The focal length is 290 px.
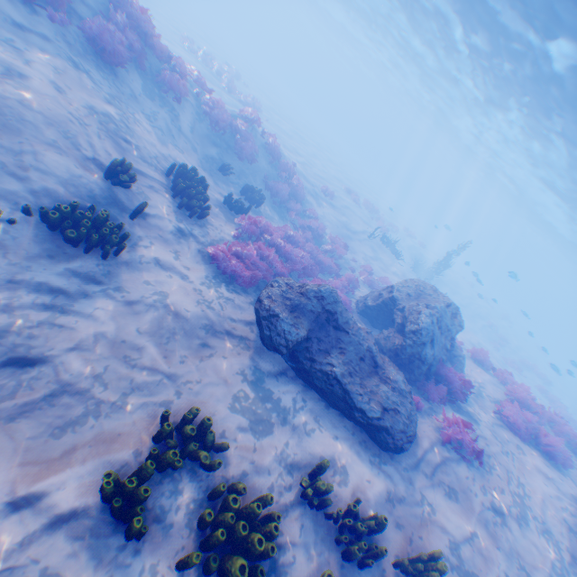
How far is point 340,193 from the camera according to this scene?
25.7 m

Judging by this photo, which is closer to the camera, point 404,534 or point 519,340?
point 404,534

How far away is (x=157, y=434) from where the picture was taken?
176 inches

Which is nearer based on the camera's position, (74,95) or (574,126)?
(74,95)

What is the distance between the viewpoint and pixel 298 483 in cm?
538

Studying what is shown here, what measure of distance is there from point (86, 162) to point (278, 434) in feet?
24.3

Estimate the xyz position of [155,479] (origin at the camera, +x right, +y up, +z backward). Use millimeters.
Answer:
(-1964, -2817, -4262)

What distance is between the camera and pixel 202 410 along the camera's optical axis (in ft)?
17.5

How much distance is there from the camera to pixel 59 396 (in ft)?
14.0

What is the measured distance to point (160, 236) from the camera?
7516mm

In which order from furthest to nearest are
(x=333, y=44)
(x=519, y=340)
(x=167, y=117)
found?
1. (x=333, y=44)
2. (x=519, y=340)
3. (x=167, y=117)

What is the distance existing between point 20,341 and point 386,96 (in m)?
81.8

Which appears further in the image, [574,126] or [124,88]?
[574,126]

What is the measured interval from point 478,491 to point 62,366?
368 inches

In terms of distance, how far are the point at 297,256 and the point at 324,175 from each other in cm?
1712

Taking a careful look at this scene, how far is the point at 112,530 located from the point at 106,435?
118cm

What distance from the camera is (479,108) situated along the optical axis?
27.5 m

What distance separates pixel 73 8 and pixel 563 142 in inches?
1111

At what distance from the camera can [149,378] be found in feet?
16.9

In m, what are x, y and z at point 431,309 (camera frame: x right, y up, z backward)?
(4.83, -0.72, -9.75)

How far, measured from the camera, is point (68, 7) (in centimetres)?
835

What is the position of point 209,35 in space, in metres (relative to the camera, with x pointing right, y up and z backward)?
(-10.61, 34.02, -38.81)

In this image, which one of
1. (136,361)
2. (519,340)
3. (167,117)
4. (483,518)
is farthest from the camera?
(519,340)
